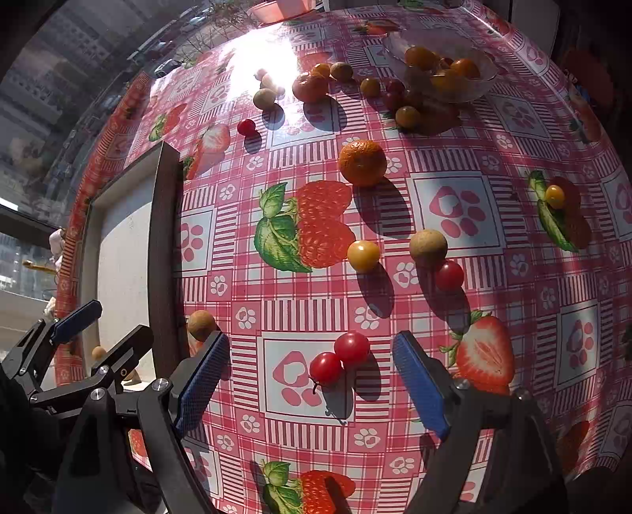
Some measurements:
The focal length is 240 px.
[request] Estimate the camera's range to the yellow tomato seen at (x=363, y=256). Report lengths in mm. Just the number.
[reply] 158
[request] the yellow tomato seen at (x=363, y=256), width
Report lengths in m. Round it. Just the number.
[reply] 0.02
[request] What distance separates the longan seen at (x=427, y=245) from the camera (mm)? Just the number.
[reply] 144
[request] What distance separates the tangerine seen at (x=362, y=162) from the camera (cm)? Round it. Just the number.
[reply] 16
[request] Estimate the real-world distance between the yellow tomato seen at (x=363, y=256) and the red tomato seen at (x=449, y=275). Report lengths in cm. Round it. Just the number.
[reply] 6
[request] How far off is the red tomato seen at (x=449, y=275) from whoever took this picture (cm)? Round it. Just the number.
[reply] 14
